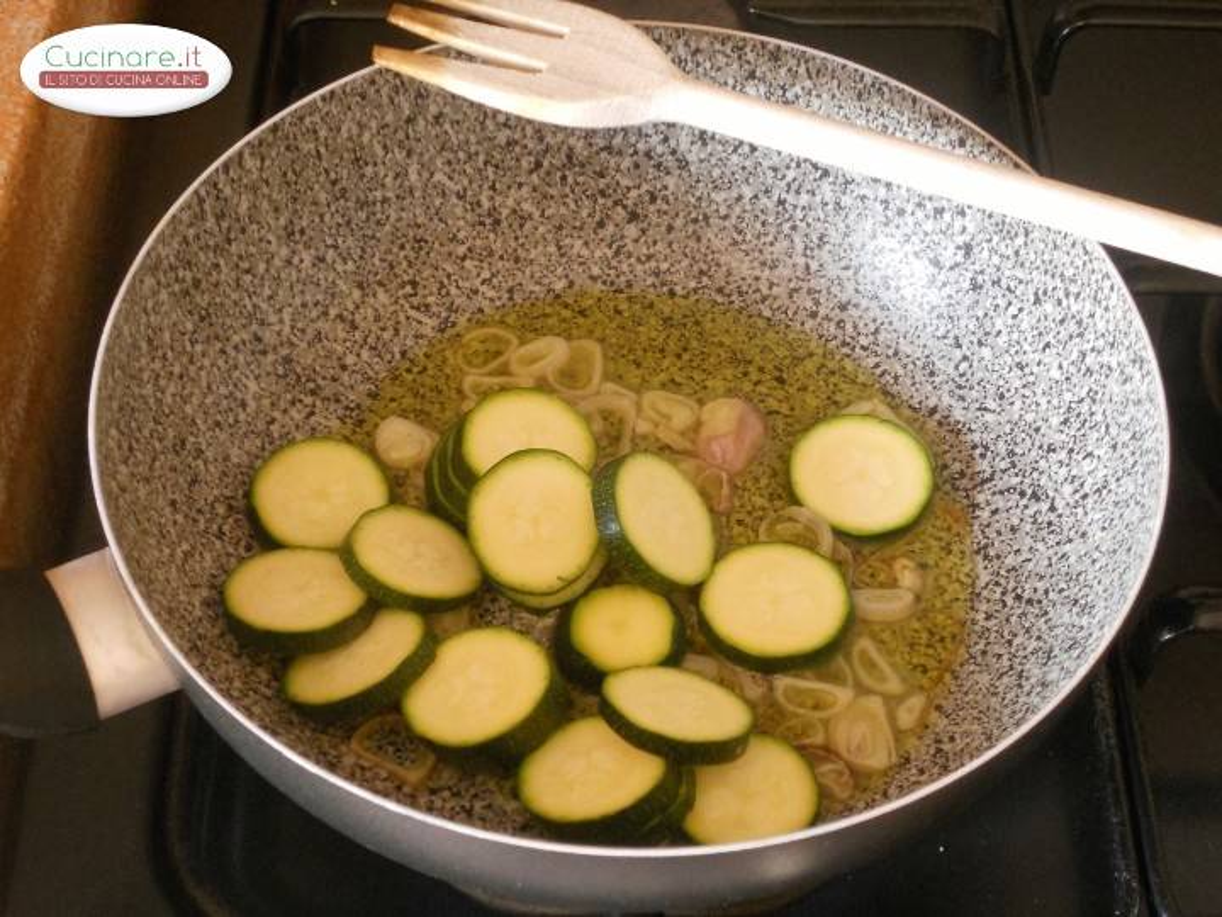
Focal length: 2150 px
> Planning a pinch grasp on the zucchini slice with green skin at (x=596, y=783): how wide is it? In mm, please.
41 mm
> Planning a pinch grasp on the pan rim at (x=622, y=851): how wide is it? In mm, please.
248 mm
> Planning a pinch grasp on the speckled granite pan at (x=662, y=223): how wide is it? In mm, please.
260 mm
